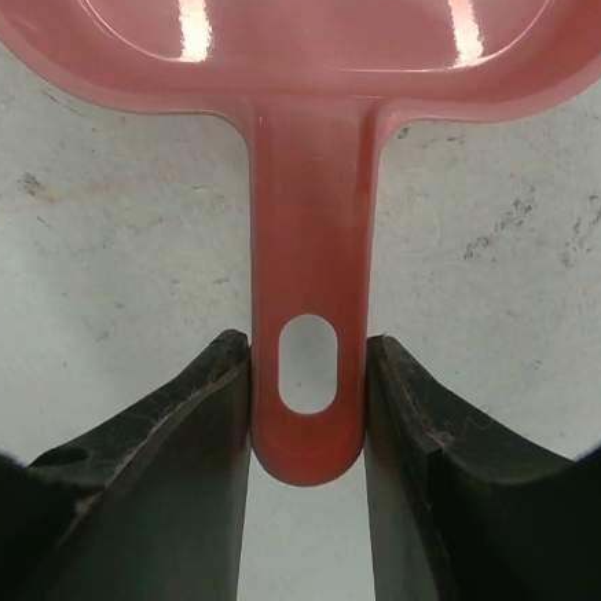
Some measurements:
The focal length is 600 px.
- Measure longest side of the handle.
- 82 millimeters.
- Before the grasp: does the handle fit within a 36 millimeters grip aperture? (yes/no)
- Yes.
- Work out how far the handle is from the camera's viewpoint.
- 116 millimeters.
